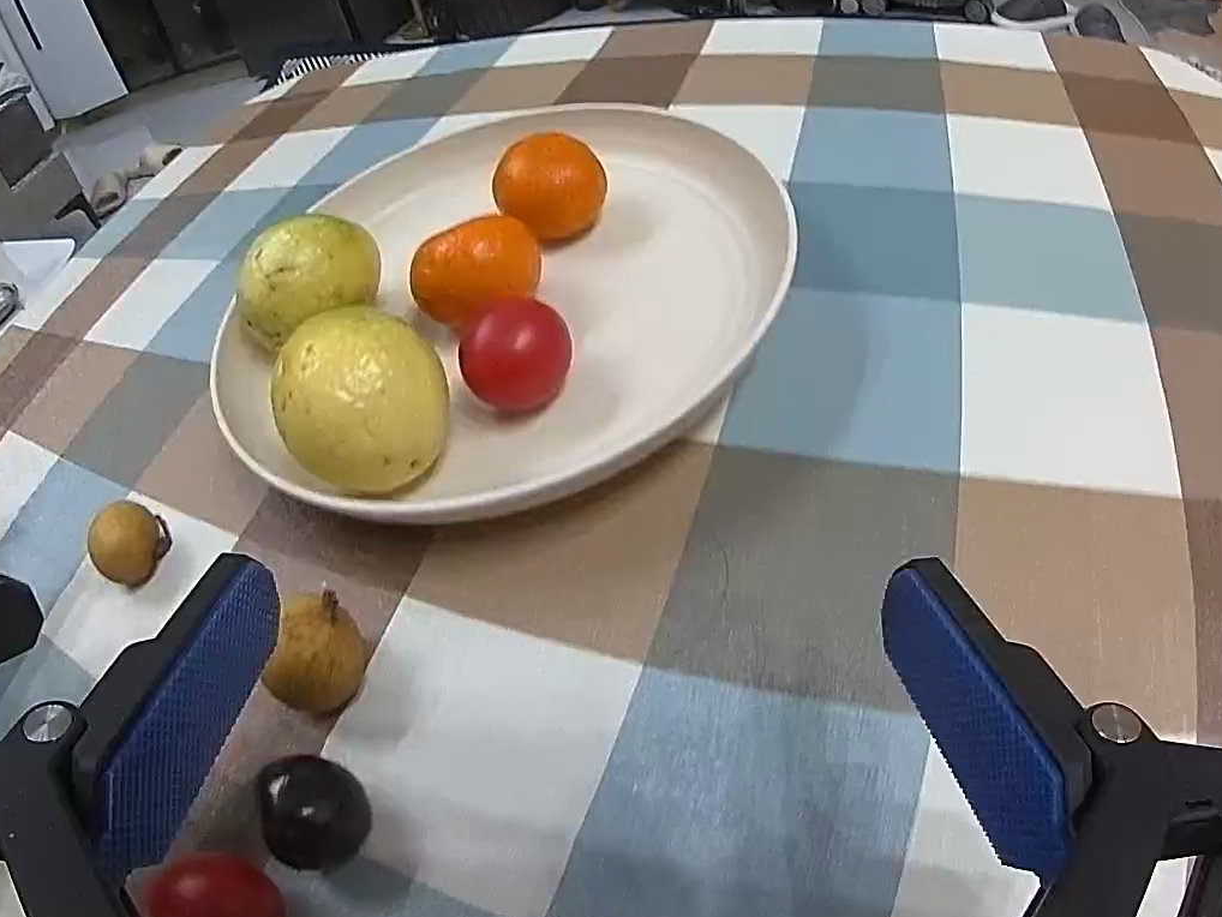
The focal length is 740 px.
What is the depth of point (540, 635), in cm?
17.3
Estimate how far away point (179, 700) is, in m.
0.075
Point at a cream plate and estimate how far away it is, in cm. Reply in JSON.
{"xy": [704, 280], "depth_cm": 24.6}
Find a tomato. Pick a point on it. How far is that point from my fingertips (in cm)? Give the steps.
Where the fingertips would meet: pixel (587, 565), depth ≈ 12.9 cm
Tomato: pixel (513, 352), depth ≈ 20.8 cm
Ahead = object depth − fingertip depth = 20.8 − 12.9 = 7.9 cm
Right of the fingertips ≈ -2.0 cm
Down from the fingertips ≈ -3.9 cm
Distance = √(ahead² + right² + down²) = √(7.9² + (-2.0)² + (-3.9)²) = 9.0 cm
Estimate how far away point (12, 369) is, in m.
0.345
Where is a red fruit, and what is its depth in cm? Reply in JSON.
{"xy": [217, 910], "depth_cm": 10.9}
